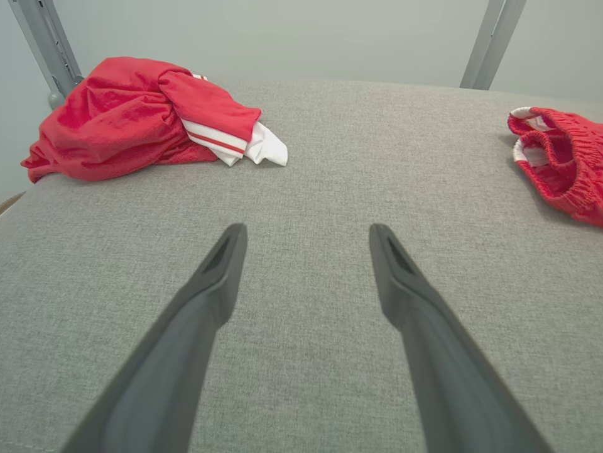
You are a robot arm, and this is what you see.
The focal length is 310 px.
The z-distance from the camera to pixel (281,308) is 0.195 metres.
In terms of distance to the camera, between pixel (345,185) and pixel (46,425) the larger belongs to pixel (345,185).
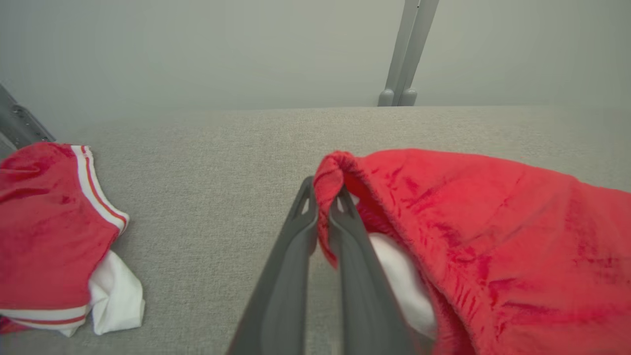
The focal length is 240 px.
The z-distance from the camera to pixel (92,229) is 0.187 metres.
In terms of distance to the camera, between pixel (163,197) and pixel (191,89) the larger belongs to pixel (191,89).
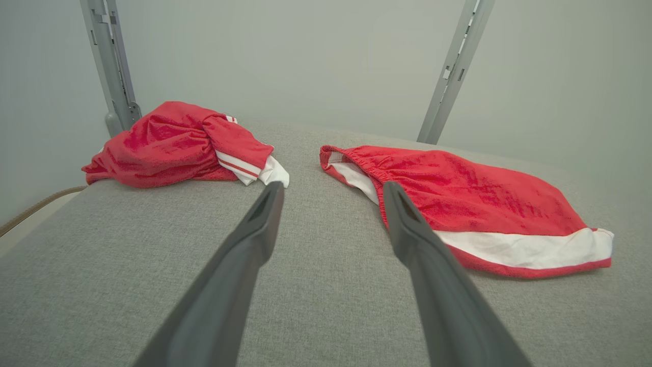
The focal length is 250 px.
The z-distance from the camera to pixel (172,160) is 0.272 metres.
In terms of distance to the camera, between pixel (290,311) and pixel (216,104) the larger belongs to pixel (216,104).
